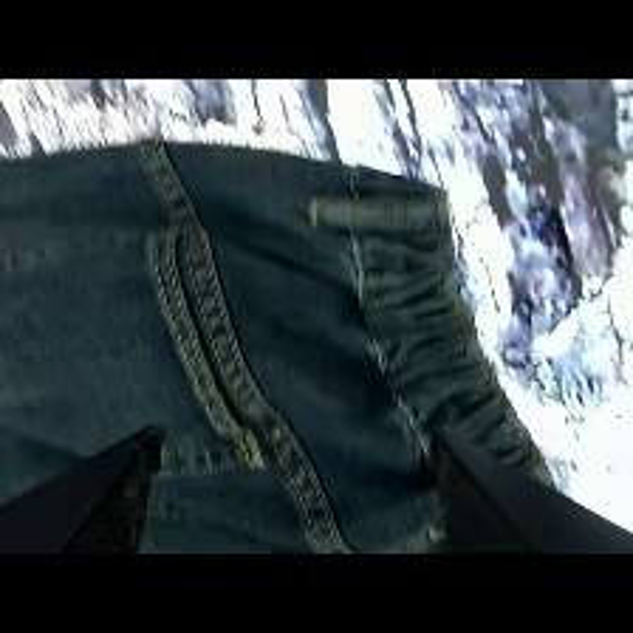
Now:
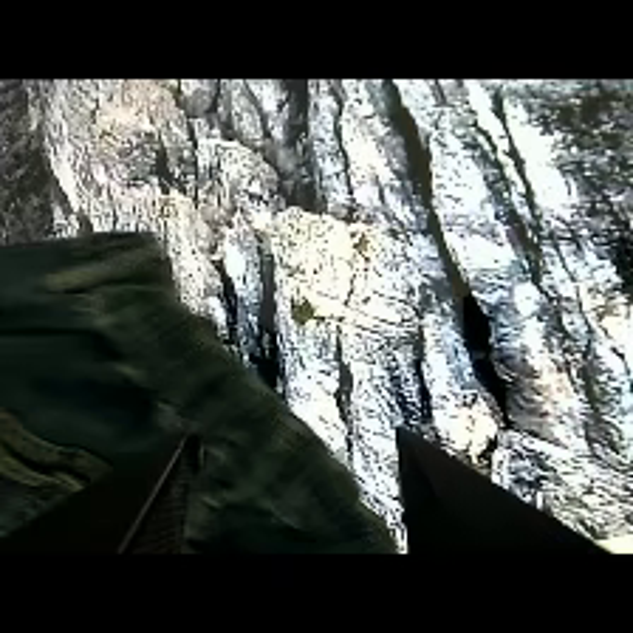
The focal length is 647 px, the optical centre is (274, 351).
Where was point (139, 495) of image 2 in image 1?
on the gripper
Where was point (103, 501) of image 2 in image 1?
on the gripper
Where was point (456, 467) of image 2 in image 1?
on the gripper
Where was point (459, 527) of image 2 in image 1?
on the gripper
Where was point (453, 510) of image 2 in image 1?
on the gripper
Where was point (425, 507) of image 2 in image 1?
on the gripper
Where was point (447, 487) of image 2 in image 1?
on the gripper
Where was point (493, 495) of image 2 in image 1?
on the gripper
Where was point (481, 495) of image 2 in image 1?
on the gripper
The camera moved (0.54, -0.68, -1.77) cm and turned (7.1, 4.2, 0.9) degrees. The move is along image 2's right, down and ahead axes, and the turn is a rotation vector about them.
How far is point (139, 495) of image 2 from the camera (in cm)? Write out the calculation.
Same point in image 1: it moves with the camera, so can't triangulate
Depth by eye ≈ 14.0 cm
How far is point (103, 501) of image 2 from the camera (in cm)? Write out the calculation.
Same point in image 1: it moves with the camera, so can't triangulate
Depth by eye ≈ 13.7 cm
